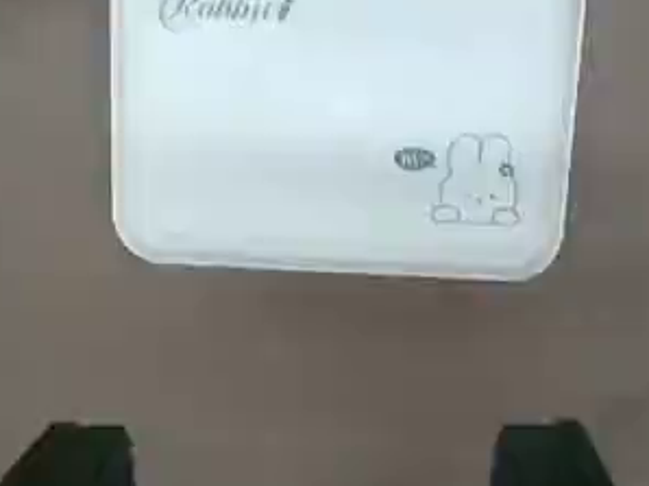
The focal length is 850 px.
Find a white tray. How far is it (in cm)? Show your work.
Position in the image: (349, 107)
Edge pixels: (110, 95), (575, 118)
Size in the image = sqrt((575 - 110)^2 + (118 - 95)^2) = 466 px
True size: about 31.2 cm
Depth = focal length * true size / size in the image = 850 * 31.2 / 466 = 56.9 cm
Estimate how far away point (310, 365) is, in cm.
60.4
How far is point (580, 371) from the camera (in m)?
0.604
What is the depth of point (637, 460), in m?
0.619
